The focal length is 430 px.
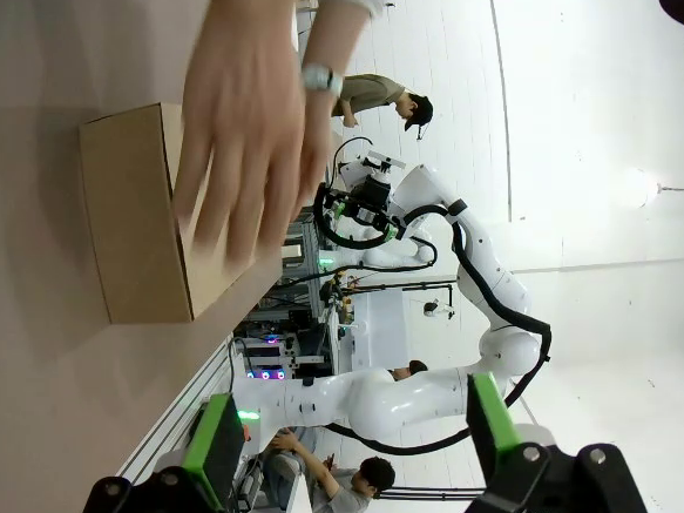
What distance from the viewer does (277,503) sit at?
2209 mm

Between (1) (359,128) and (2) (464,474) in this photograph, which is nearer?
(2) (464,474)

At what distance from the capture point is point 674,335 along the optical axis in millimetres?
4255

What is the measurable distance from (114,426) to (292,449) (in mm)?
2106

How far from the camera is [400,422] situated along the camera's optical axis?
2.749 ft

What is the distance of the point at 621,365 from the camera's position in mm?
4269

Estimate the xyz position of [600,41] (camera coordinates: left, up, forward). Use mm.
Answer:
(-2817, 2389, 3642)

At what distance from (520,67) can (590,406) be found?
361.7 cm

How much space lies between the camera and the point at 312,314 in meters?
2.565

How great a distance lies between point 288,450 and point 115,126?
2256mm

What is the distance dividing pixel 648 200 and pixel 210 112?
4903mm

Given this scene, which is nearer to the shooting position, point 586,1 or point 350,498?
point 350,498

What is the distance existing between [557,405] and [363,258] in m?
2.867

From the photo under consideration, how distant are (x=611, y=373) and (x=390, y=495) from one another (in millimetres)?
3216

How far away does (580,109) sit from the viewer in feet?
12.756

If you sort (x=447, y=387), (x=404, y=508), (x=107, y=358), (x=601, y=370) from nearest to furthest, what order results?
(x=107, y=358), (x=447, y=387), (x=404, y=508), (x=601, y=370)

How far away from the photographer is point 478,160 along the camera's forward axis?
422.3 cm

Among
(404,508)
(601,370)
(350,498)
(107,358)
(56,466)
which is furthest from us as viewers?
(601,370)

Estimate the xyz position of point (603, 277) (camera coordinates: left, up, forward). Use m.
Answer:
(-3.018, -0.221, 4.263)

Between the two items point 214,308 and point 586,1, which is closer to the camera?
point 214,308

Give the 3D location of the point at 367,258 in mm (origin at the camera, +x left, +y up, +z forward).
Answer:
(-158, -14, 2602)

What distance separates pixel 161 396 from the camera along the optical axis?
41.4 centimetres

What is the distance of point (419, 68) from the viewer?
13.388 feet
